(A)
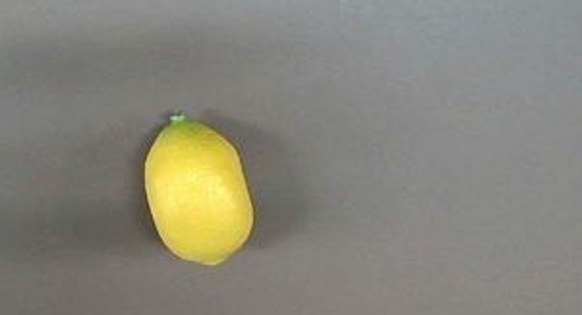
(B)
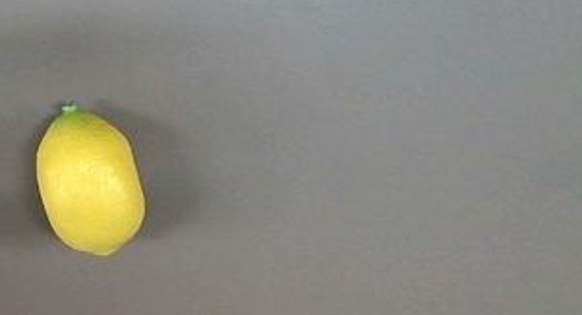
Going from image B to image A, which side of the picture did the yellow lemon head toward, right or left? Right.
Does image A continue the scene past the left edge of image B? Yes.
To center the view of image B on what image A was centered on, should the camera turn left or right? Left.
